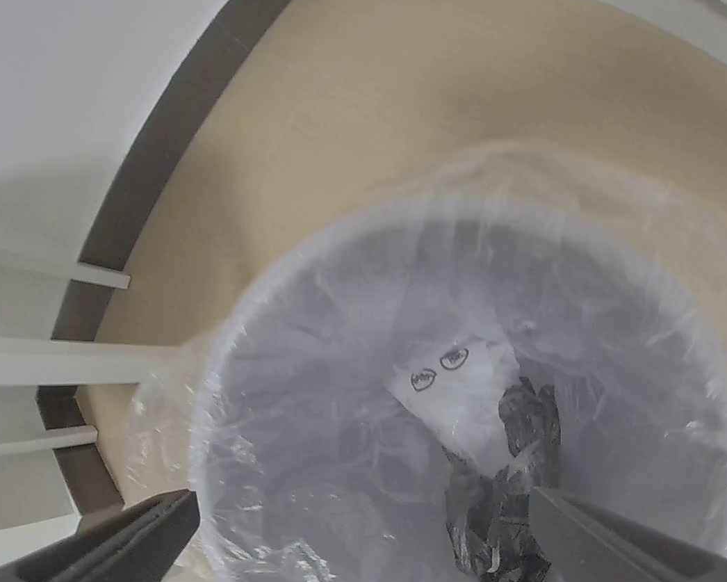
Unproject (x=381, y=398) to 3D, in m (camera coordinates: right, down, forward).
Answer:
(0.012, 0.069, 0.228)

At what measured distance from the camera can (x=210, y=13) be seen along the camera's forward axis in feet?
1.527

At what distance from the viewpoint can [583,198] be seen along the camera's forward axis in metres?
0.320

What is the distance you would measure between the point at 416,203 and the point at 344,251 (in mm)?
33

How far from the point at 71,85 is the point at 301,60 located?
1.123ft

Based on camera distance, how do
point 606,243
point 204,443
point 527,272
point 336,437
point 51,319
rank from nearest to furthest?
1. point 606,243
2. point 527,272
3. point 204,443
4. point 336,437
5. point 51,319

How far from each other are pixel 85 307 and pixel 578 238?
76.5 cm

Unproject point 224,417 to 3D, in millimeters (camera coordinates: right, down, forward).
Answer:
(-66, 59, 156)

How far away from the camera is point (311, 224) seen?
44.2 cm

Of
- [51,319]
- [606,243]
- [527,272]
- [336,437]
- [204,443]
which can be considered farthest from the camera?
[51,319]

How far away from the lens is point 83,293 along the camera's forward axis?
1.843 feet

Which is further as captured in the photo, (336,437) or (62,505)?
(62,505)

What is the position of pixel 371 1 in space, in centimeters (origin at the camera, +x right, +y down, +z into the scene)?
(1.4, -44.2, 46.8)

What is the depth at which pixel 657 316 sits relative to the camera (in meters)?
0.094

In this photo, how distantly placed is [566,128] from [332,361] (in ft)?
1.129

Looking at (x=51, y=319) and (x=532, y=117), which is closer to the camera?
(x=532, y=117)

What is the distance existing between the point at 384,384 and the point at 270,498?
97mm

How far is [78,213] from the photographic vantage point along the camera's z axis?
1.625ft

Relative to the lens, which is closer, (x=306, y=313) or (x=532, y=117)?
(x=306, y=313)

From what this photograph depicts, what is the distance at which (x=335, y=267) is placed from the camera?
0.141m

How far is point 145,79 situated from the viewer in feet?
1.515

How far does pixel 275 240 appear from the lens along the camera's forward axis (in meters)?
0.463

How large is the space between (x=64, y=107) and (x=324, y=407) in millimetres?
559
